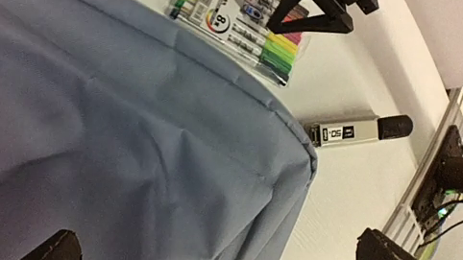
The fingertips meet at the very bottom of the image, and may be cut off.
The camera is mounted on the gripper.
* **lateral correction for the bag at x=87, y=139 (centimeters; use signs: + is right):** -8
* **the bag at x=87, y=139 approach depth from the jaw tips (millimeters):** 84
